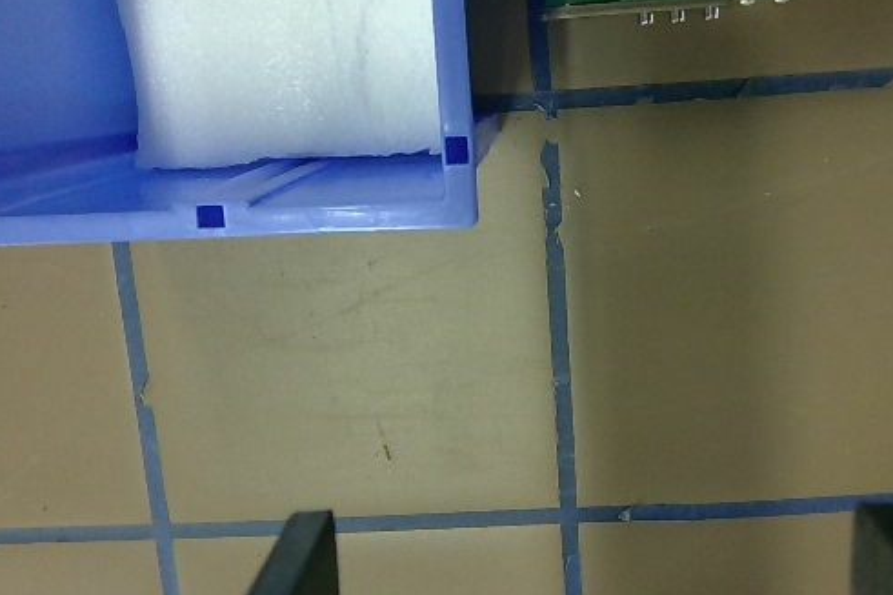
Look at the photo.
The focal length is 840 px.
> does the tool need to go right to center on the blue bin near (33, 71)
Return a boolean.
False
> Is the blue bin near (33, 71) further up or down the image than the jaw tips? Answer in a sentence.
The blue bin near (33, 71) is further up in the image.
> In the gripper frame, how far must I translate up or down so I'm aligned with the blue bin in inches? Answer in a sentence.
In the gripper's frame, the blue bin sits relative to its pointing line, up or down, at 3.9 inches up.
